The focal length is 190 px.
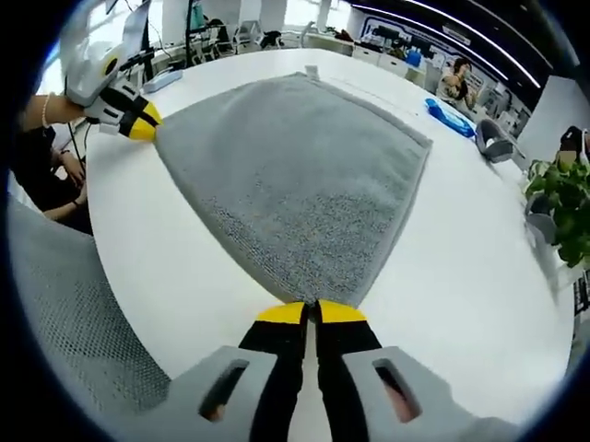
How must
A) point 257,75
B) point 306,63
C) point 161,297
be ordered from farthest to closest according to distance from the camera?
point 306,63 > point 257,75 > point 161,297

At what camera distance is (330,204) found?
0.557ft

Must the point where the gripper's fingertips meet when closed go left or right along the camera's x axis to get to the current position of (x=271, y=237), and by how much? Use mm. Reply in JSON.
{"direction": "left", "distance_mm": 37}

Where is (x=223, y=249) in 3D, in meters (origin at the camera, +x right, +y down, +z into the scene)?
(-0.061, 0.026, 0.136)

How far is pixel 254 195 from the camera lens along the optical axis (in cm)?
16.5

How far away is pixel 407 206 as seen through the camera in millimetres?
187

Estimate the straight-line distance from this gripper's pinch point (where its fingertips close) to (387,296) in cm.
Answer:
5.3

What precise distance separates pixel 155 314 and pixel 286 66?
0.62 metres

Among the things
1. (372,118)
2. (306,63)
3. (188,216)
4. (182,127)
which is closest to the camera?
(188,216)

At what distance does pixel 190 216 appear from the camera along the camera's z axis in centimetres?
14.6

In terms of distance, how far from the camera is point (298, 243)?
145mm

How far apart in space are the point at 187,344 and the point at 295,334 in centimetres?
8.6

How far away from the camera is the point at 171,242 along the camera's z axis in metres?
0.13

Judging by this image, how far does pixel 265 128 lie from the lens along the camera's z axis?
0.746 feet

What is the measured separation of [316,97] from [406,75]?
257.1cm

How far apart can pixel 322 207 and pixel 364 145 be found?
0.417 feet

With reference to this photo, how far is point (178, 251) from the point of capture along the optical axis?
5.00 inches

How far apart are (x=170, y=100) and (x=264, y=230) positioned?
1.197ft

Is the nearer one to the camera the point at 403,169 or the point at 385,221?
the point at 385,221

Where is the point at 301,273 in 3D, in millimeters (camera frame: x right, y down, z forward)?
(-2, 41, 132)

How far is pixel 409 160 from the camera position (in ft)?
0.79

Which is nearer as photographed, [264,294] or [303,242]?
[264,294]

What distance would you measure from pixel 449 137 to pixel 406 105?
0.467 ft

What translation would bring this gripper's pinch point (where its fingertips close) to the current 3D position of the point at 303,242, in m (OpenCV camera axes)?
(-0.012, -0.035, 0.018)

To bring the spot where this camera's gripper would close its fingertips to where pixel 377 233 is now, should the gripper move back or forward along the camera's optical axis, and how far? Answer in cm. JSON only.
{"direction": "forward", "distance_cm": 3.3}

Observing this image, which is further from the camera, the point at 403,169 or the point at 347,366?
the point at 403,169

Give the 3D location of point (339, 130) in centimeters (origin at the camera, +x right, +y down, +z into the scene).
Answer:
(4.8, -11.7, 25.0)
